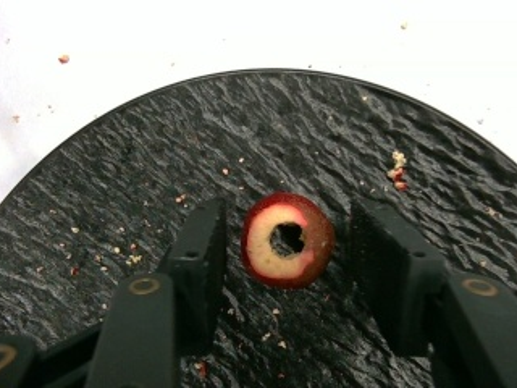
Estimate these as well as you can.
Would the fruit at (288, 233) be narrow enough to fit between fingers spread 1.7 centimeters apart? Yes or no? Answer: no
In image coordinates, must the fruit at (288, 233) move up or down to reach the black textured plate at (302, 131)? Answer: up
